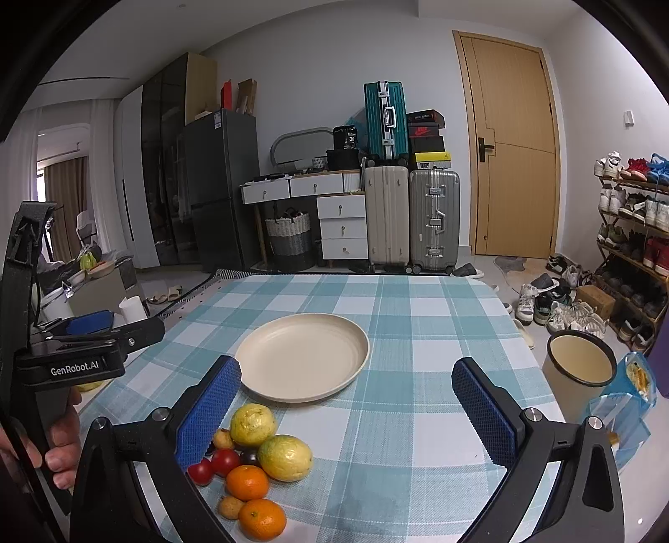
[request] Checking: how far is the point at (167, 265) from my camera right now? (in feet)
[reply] ~8 ft.
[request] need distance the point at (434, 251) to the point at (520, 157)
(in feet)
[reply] ~4 ft.
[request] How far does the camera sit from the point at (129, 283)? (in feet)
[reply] ~4 ft.
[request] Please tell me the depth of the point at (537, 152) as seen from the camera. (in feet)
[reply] ~5 ft.
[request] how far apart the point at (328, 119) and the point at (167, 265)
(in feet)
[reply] ~8 ft.
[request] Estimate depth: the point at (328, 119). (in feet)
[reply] ~6 ft.
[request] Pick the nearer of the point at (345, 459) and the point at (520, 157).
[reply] The point at (345, 459).
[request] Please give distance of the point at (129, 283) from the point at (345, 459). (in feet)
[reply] ~6 ft.
